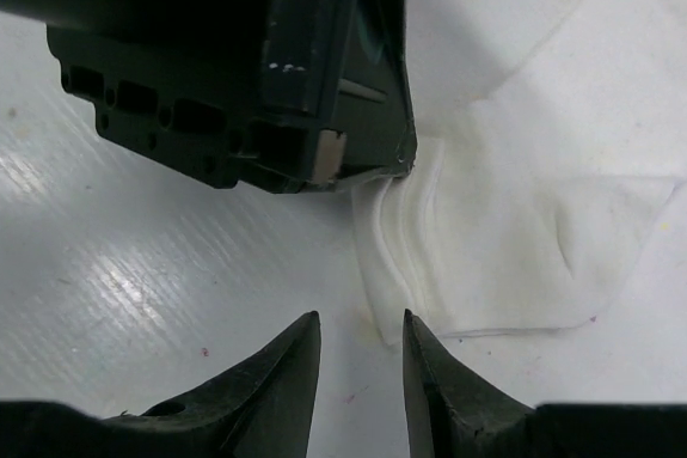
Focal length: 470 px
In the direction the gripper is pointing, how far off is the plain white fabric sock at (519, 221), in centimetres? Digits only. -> 6.1
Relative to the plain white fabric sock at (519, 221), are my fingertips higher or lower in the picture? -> lower
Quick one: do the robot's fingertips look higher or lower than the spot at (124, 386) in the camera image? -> higher
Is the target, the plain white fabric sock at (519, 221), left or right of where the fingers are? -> right
